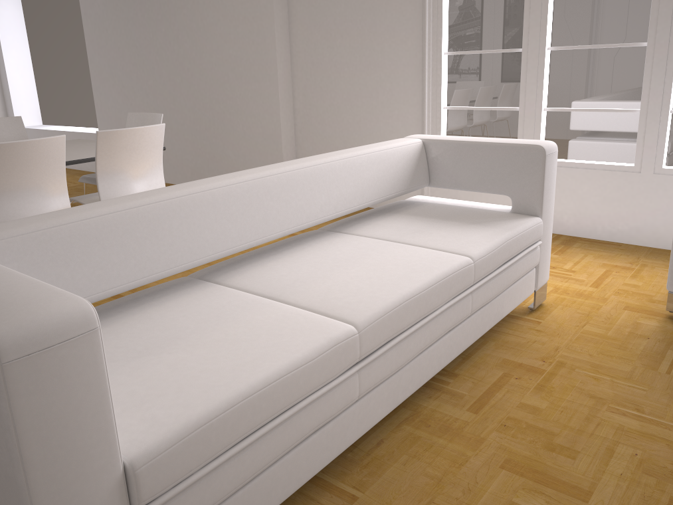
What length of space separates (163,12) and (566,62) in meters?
4.16

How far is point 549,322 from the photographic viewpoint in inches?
114

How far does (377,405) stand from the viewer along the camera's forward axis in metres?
1.89

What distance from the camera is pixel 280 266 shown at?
2203mm

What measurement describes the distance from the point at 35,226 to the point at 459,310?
1467 millimetres

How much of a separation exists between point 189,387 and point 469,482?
948 millimetres

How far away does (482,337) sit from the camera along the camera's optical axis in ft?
9.05

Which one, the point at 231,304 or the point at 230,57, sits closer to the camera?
the point at 231,304

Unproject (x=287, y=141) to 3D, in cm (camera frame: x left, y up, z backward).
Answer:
(47, 106, -559)

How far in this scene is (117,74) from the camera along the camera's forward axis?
272 inches

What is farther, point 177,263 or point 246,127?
point 246,127

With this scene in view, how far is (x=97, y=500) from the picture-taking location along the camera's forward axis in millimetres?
1121

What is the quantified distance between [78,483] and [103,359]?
23cm

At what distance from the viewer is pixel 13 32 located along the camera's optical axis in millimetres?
8621

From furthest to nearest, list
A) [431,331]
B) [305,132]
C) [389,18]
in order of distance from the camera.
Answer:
1. [305,132]
2. [389,18]
3. [431,331]

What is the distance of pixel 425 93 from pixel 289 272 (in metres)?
2.96

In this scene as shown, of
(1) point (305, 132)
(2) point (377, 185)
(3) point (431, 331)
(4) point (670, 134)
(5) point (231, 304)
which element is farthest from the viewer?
(1) point (305, 132)

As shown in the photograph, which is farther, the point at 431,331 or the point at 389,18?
the point at 389,18

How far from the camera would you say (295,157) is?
5.72 m

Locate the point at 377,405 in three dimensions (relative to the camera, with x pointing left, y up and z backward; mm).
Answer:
(-132, -489, -1894)

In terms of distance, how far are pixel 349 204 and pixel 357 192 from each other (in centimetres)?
8

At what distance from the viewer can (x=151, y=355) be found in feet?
5.10

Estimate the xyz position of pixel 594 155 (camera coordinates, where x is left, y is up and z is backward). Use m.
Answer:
(-1.78, 0.67, -4.05)
